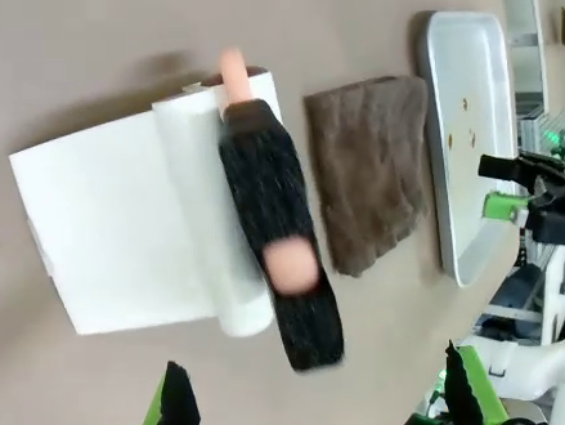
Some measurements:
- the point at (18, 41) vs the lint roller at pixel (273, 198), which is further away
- The point at (18, 41) lies farther out.
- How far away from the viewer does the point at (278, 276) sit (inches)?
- 5.5 in from the camera.
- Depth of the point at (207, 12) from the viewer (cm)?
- 28.6 cm or so.
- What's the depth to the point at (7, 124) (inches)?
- 7.9 in or so.
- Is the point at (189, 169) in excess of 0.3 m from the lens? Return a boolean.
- false
